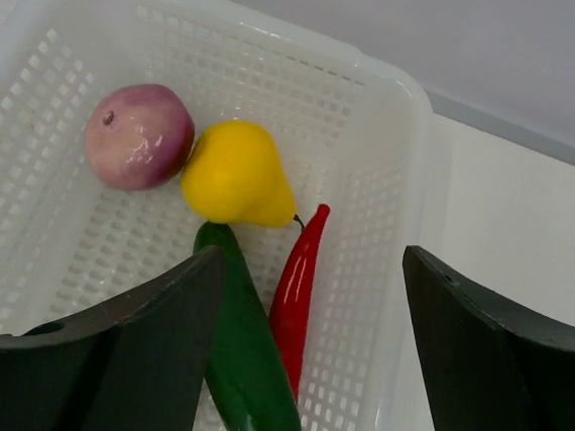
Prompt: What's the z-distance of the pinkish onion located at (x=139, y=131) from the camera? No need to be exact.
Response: 26 cm

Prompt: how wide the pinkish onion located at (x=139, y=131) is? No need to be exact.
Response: 7 cm

